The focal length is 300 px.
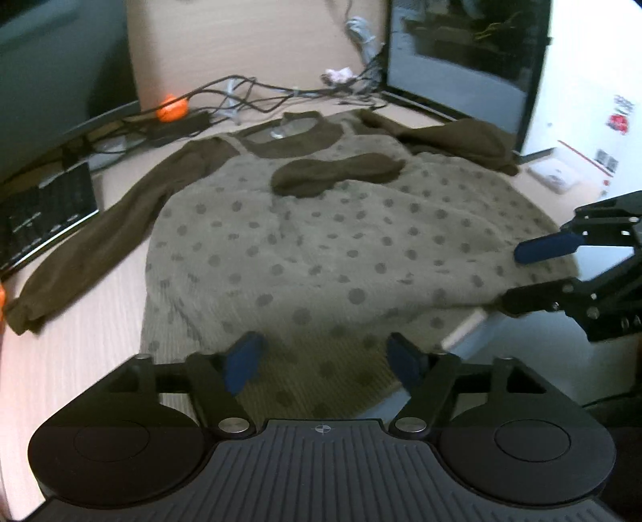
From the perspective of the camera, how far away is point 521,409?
5.6cm

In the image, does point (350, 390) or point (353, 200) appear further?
point (353, 200)

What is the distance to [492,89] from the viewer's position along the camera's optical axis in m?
0.370

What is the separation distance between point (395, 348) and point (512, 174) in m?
0.378

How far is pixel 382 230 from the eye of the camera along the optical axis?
24.9 cm

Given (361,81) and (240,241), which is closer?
(240,241)

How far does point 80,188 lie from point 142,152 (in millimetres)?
161

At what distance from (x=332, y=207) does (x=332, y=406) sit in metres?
0.180

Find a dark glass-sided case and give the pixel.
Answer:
[461,52]

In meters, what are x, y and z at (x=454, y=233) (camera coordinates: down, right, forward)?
(-0.028, 0.118, 0.246)

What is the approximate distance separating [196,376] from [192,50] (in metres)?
0.548

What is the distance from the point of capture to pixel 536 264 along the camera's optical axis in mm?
213

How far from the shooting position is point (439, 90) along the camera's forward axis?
0.461 metres

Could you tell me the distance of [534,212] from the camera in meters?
0.289

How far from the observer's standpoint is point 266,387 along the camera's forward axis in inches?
6.12

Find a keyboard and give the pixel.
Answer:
(40, 217)

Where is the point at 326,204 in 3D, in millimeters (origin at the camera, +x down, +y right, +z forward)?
(-57, 5, 277)

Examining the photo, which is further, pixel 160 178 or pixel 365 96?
pixel 365 96

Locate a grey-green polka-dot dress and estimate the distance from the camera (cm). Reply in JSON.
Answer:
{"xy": [321, 249], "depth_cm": 23.6}

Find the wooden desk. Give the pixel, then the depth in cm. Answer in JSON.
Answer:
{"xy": [80, 353], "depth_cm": 16.1}

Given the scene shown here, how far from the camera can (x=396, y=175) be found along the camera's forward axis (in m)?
0.318
